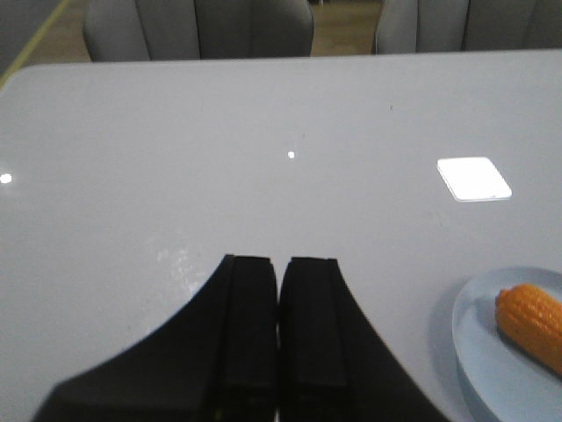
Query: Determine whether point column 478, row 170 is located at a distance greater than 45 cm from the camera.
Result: yes
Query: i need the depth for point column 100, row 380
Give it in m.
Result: about 0.065 m
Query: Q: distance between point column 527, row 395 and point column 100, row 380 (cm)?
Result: about 39.6 cm
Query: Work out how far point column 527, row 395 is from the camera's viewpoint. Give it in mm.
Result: about 356 mm
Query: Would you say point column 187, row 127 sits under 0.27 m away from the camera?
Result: no
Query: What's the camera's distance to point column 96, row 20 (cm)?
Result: about 87.2 cm
